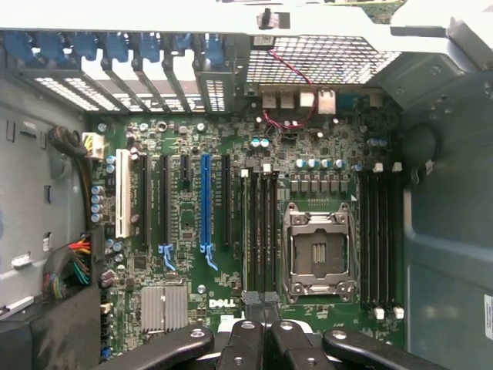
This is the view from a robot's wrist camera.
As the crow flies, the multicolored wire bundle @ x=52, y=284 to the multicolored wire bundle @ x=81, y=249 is 4.4 cm.
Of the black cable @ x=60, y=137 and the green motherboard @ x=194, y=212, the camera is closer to the black cable.
